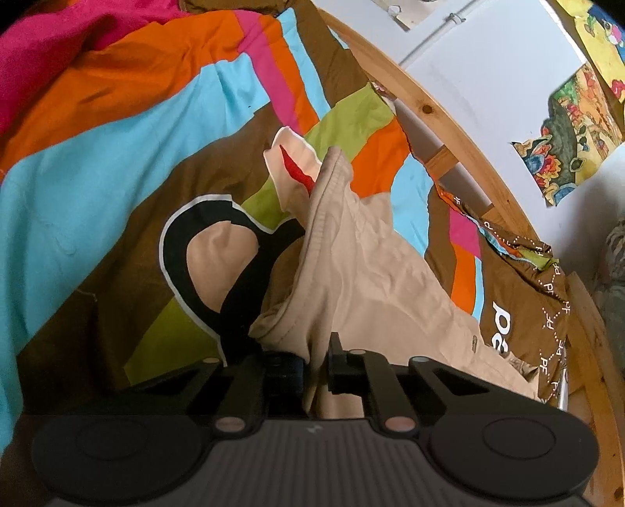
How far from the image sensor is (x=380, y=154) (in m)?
0.432

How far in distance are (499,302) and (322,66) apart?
1.662 feet

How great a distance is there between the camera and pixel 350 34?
1.341 ft

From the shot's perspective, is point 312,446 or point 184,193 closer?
point 312,446

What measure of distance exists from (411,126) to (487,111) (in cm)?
20.7

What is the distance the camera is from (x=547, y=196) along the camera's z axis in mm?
574

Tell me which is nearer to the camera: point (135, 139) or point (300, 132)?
point (135, 139)

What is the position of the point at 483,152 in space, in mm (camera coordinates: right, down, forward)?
(397, -278, 562)

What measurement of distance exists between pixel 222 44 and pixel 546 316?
0.727 meters

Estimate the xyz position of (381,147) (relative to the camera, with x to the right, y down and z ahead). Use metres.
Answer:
(0.106, -0.198, 0.429)

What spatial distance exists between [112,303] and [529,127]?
79.6cm

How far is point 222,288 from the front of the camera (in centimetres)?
17.6

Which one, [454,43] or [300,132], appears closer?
[300,132]

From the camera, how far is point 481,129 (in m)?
0.530

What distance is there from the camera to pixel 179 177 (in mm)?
158

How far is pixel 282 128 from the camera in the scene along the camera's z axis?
26.5cm

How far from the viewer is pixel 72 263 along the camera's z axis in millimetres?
84
